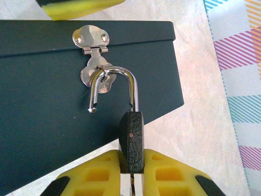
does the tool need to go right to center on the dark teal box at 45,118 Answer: nope
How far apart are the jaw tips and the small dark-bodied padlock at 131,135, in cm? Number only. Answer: 2.8
